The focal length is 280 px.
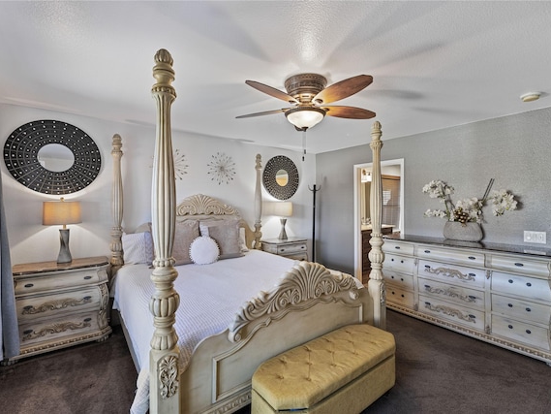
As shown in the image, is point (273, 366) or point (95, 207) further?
point (95, 207)

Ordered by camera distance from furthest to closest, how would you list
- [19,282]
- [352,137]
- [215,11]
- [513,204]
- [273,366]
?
[352,137] → [513,204] → [19,282] → [273,366] → [215,11]

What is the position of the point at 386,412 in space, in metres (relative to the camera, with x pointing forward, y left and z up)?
(1.90, -0.76, -1.40)

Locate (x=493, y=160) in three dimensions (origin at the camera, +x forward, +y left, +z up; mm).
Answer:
(3145, -2470, 528)

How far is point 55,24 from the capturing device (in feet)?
5.00

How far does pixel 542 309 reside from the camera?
248 centimetres

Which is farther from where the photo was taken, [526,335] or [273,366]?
[526,335]

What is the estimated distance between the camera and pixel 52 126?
2975mm

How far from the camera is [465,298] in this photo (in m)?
2.97

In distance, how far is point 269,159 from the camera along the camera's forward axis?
4.80 meters

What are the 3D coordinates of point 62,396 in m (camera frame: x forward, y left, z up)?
(2.05, 1.57, -1.39)

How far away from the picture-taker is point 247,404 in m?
1.79

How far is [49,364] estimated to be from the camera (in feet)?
8.04

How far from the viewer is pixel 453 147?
3482 millimetres

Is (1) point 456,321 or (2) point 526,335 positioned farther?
(1) point 456,321

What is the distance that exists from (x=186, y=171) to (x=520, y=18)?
139 inches

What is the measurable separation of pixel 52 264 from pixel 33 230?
463 millimetres

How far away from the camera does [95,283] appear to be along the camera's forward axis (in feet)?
9.11

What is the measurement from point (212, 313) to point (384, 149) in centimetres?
361

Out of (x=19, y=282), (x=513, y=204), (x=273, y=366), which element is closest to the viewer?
(x=273, y=366)

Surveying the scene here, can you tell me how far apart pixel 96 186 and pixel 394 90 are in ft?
10.9

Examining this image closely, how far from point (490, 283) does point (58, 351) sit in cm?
427

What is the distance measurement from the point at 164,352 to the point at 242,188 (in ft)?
10.5
